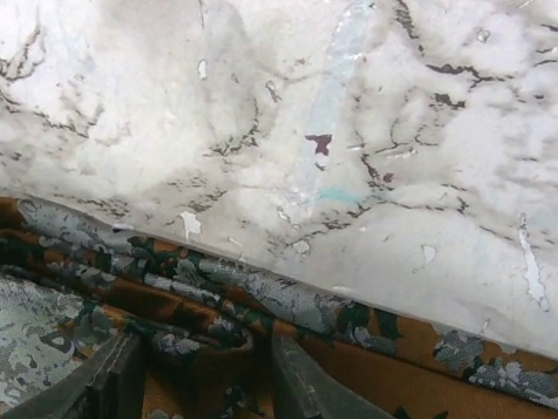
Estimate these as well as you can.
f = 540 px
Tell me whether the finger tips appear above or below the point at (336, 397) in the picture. above
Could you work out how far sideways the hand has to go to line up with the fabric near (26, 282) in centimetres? left: 4.8
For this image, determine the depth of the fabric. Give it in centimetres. 14.7
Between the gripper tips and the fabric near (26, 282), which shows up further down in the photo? the gripper tips
